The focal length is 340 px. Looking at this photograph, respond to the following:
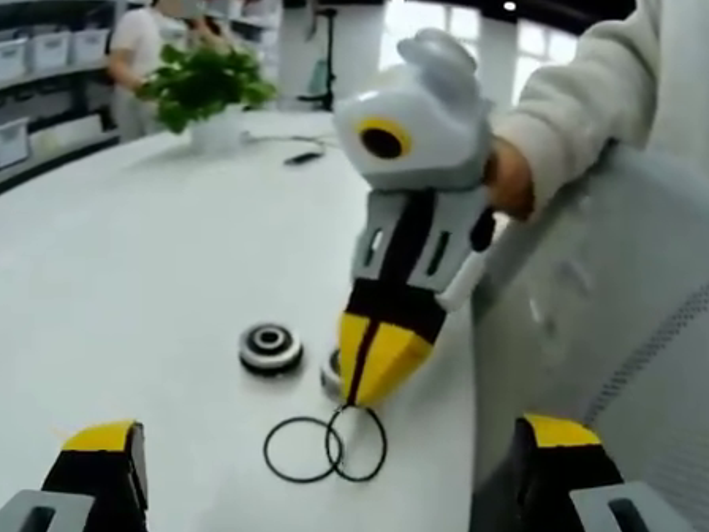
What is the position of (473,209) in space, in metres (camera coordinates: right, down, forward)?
(0.063, -0.029, 0.167)

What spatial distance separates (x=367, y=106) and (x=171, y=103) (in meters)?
0.760

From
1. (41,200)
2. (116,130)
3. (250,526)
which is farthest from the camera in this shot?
(116,130)

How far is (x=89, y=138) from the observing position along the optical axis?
1752mm

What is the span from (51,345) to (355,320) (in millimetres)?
257

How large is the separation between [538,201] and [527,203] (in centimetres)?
1.2

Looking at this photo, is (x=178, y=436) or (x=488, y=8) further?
(x=488, y=8)

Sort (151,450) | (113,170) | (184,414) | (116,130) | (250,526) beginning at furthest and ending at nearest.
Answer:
(116,130) → (113,170) → (184,414) → (151,450) → (250,526)

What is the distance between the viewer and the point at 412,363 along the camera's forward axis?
6.45 inches

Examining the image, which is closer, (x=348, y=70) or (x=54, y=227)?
(x=54, y=227)

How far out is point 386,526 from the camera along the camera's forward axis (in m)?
0.131

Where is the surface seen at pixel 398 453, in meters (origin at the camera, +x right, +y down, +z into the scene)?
(0.027, 0.107, 0.170)

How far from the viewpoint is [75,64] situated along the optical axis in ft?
4.136

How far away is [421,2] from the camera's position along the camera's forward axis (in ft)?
11.792

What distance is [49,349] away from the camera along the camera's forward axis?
187mm

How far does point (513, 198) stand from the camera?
219mm

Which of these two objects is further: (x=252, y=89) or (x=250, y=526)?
(x=252, y=89)

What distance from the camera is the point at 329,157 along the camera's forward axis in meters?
0.762

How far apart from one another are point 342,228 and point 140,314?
0.257 meters

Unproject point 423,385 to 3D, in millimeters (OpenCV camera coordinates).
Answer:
(48, 81, 216)

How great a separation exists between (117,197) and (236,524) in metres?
0.581

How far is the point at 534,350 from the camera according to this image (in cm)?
25.1

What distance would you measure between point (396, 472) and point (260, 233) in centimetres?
31.0
